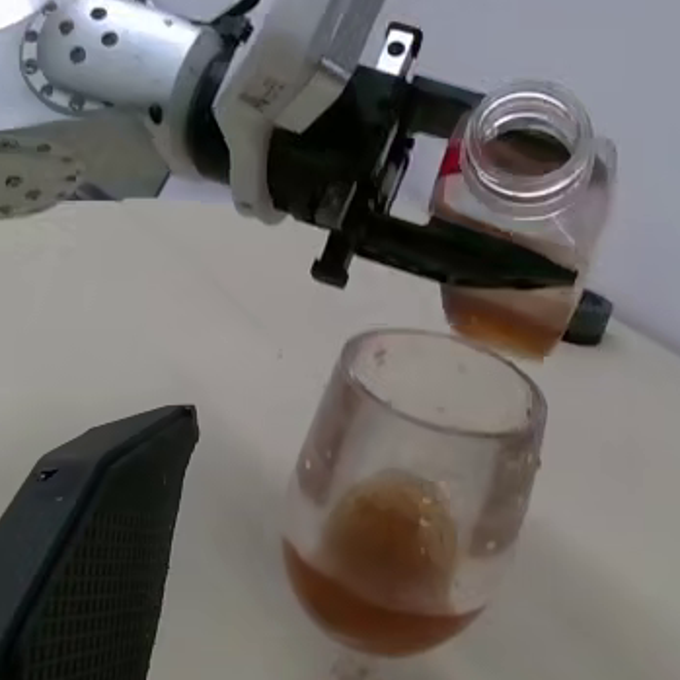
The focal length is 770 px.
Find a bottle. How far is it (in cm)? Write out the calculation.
Position in the image: (528, 170)
Opposite edges: (434, 185), (595, 239)
Size in pixels = sqrt((595 - 434)**2 + (239 - 185)**2) = 170 px
Physical size ~ 5.6 cm
Depth = focal length * physical size / size in pixels = 770 * 5.6 / 170 = 25.4 cm
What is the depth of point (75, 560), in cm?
6.7
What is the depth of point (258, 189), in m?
0.255
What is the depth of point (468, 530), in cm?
20.1
